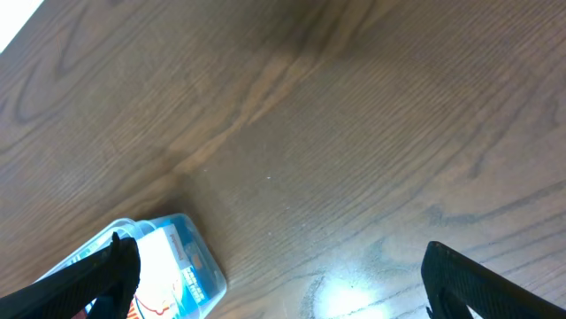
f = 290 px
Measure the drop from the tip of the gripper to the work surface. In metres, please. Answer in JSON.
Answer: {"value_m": 0.214}
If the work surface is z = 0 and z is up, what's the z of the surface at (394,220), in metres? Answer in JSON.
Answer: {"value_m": 0.000}
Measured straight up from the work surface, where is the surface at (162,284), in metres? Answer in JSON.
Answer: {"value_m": 0.048}
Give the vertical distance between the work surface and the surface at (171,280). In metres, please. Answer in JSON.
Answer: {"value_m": 0.045}
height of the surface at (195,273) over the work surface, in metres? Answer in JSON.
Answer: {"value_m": 0.032}
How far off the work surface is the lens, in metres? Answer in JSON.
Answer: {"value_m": 0.305}
